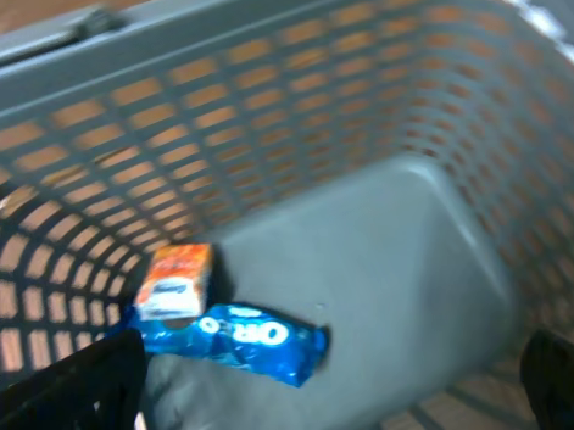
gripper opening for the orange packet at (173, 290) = 5.3 centimeters
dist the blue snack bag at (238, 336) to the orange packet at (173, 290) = 7.2 centimeters
